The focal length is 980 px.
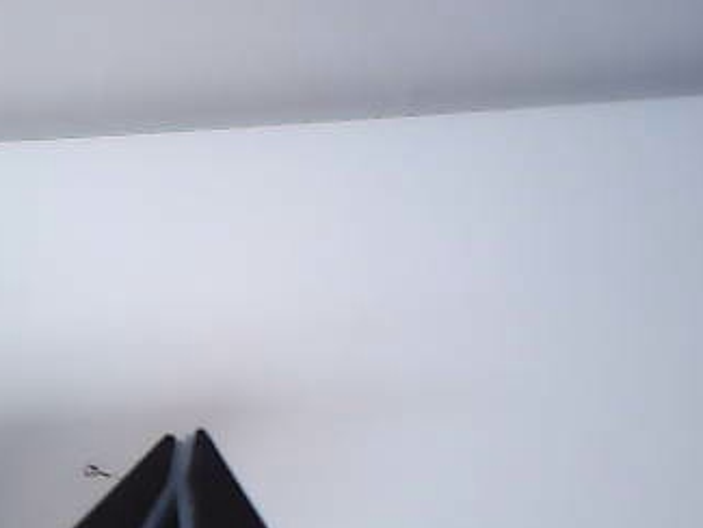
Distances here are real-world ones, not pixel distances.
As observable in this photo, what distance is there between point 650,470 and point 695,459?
0.02m

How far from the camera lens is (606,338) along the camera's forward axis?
1.192 ft

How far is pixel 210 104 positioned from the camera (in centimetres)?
56.2

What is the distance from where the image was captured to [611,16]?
56.5 cm

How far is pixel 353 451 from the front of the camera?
0.31 meters

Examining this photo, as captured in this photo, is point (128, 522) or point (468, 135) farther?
point (468, 135)

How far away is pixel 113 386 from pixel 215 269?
0.09 metres

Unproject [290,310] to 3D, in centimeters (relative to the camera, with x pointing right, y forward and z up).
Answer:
(-2.3, 37.9, -1.8)

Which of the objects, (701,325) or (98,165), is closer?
(701,325)

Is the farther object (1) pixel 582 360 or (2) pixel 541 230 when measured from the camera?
(2) pixel 541 230

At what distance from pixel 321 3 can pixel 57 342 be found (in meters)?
0.27

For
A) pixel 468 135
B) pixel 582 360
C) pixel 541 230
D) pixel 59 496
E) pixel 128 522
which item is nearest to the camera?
pixel 128 522

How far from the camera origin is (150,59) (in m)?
0.55

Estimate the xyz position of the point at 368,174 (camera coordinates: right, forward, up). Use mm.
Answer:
(8, 490, 44)

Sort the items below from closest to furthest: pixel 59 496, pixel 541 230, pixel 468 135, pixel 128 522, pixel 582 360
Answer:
1. pixel 128 522
2. pixel 59 496
3. pixel 582 360
4. pixel 541 230
5. pixel 468 135

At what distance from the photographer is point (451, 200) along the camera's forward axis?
18.24 inches

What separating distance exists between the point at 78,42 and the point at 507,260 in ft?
0.90

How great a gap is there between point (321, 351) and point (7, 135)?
0.30 metres

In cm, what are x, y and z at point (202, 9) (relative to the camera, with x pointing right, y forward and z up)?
(-8.1, 53.5, 13.9)

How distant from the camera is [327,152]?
516 millimetres

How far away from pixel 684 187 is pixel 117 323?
0.876 feet

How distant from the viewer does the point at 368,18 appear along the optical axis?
1.800ft

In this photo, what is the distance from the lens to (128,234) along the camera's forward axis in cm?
43.7
